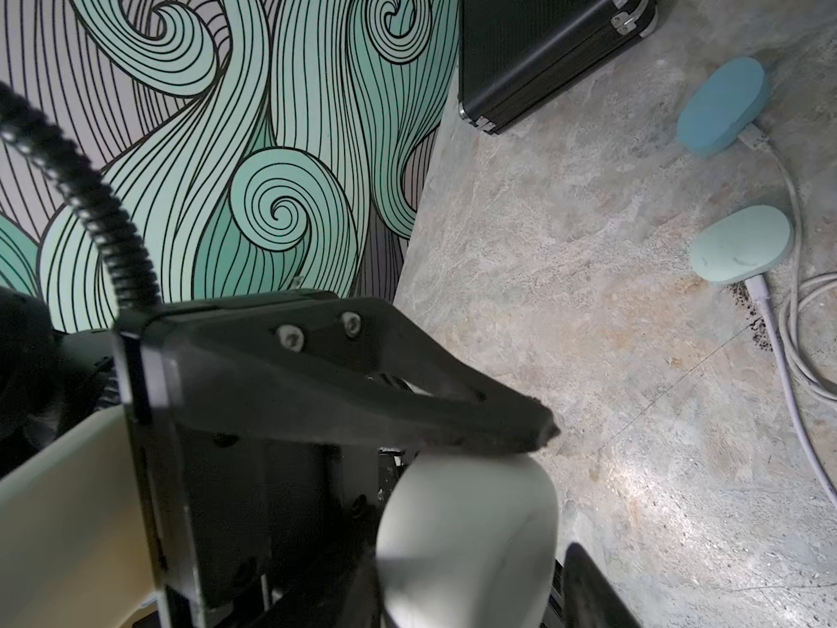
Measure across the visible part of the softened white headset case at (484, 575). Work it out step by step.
Real size ≈ 3.8 cm
Endpoints: (378, 574), (551, 576)
Size in pixels = sqrt((551 - 378)^2 + (576 - 574)^2) = 173 px
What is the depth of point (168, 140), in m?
0.467
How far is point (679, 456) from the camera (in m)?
0.311
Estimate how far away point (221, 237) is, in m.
0.535
